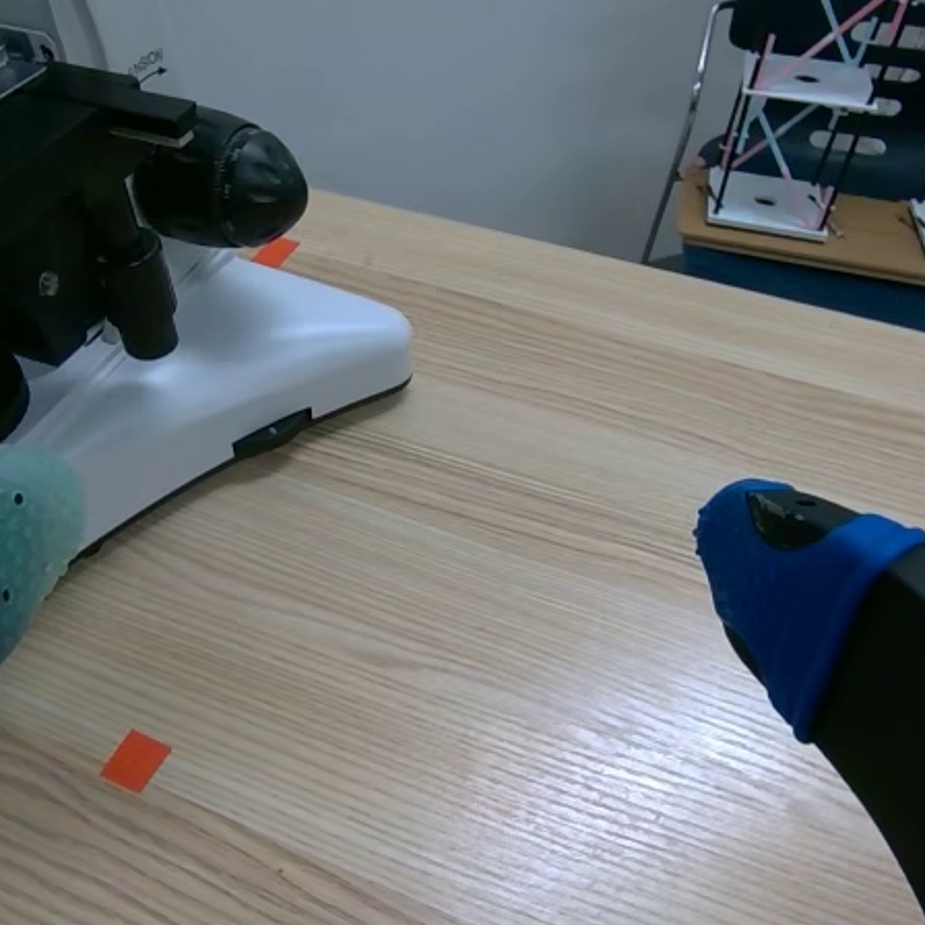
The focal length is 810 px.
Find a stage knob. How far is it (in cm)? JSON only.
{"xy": [226, 193], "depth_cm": 31.8}
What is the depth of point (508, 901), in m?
0.277
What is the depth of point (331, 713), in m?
0.321
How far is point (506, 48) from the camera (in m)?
1.218
